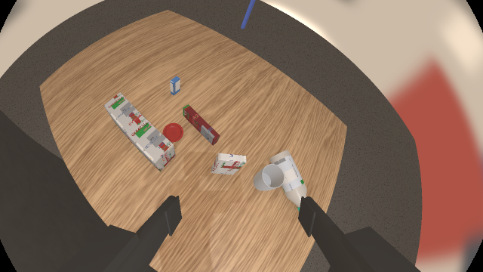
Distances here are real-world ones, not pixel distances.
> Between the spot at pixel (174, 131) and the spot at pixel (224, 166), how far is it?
~7 inches.
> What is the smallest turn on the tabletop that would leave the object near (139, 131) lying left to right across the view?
~34°.
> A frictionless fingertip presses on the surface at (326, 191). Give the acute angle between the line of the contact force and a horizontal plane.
~90°.
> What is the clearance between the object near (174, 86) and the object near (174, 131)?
~4 inches.
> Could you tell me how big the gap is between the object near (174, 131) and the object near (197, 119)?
~1 inch.
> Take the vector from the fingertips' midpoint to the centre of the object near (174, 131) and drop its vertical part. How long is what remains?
~8 inches.
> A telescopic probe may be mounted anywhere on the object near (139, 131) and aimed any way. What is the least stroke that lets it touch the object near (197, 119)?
~3 inches.
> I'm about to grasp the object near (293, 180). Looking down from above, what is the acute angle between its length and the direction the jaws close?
~66°.
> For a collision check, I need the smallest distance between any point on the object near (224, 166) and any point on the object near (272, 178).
~2 inches.
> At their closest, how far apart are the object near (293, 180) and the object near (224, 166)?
~4 inches.
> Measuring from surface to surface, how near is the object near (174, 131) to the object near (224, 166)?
~4 inches.
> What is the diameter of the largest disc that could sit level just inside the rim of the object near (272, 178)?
~2 inches.
